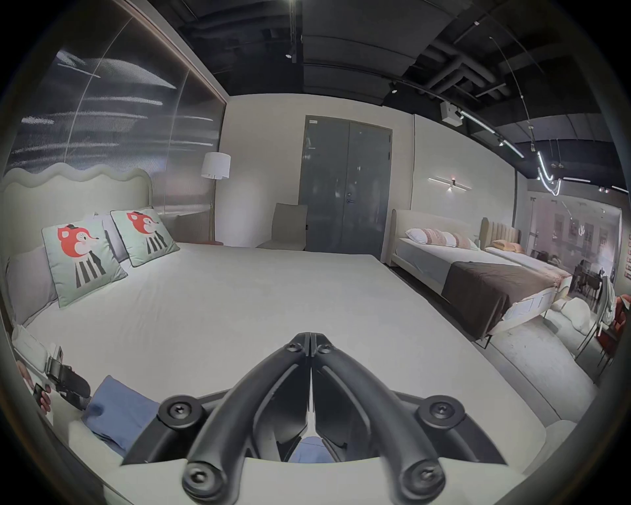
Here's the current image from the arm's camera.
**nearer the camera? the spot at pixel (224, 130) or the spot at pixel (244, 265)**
the spot at pixel (244, 265)

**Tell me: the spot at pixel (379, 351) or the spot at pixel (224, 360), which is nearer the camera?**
the spot at pixel (224, 360)

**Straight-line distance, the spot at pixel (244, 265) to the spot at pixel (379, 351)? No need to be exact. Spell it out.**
seven hundred ninety millimetres

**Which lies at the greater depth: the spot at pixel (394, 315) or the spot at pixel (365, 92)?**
the spot at pixel (365, 92)

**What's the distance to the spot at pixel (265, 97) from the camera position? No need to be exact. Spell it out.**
two thousand two hundred ninety-five millimetres

